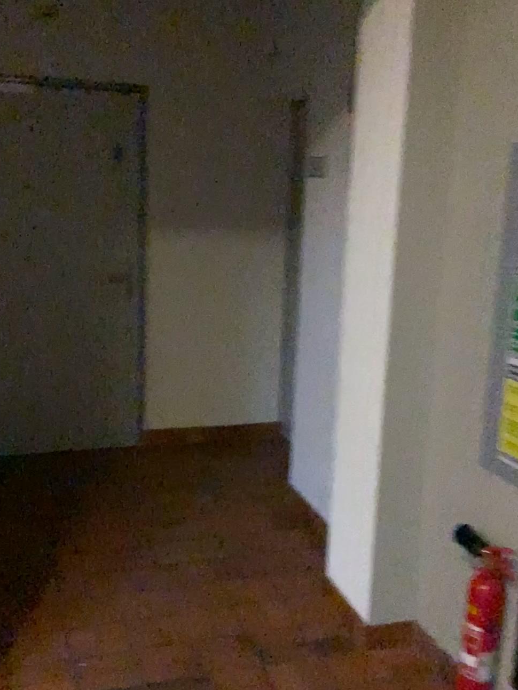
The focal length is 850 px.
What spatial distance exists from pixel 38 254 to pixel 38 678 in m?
2.54

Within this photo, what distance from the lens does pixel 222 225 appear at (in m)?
4.95

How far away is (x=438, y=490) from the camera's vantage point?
2841 mm

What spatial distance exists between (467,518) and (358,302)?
0.80 m

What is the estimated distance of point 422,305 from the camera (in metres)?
2.78

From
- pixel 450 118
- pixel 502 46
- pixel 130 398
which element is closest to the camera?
pixel 502 46

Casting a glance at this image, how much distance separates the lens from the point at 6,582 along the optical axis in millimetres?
3351

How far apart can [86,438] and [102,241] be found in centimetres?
114

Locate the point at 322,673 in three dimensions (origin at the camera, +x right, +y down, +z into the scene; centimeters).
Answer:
(21, 109, 281)

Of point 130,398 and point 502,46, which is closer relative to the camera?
point 502,46

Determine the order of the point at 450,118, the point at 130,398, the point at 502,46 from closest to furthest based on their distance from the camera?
1. the point at 502,46
2. the point at 450,118
3. the point at 130,398

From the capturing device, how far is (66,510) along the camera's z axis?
407 centimetres

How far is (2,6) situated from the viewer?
14.3 ft

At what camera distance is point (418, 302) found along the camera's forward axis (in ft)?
9.10

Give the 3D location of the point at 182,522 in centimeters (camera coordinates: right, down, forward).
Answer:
(-36, 82, 398)

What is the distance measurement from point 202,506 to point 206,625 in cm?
112

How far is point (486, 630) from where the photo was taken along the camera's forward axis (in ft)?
8.17

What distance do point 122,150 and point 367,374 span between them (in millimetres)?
2424

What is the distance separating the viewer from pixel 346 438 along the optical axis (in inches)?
122

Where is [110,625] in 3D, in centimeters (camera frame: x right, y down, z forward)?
(-53, 101, 306)

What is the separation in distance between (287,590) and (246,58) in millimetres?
2925

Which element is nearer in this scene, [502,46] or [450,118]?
[502,46]
